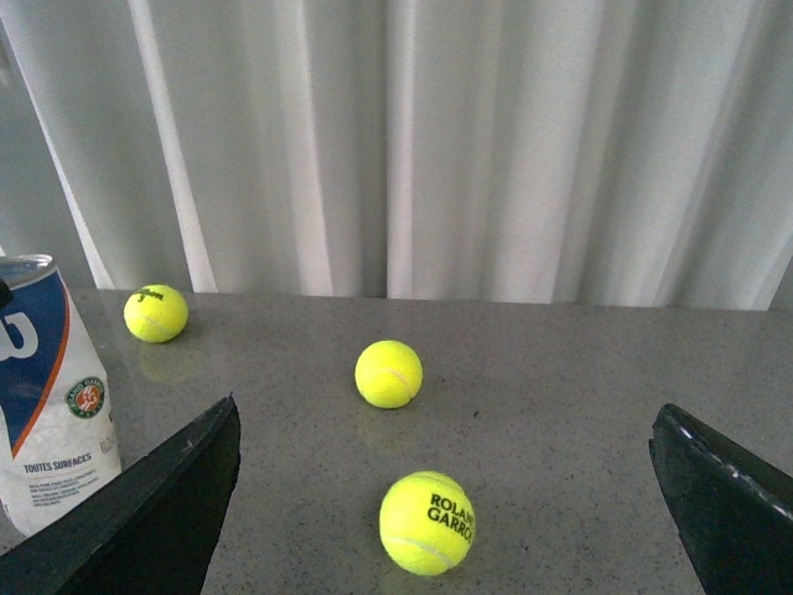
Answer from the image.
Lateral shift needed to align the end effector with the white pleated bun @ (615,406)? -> I can't answer that: there isn't a white pleated bun in the photo.
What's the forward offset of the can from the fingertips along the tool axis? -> about 15.8 cm
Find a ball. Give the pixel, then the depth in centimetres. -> (428,522), 33.3 cm
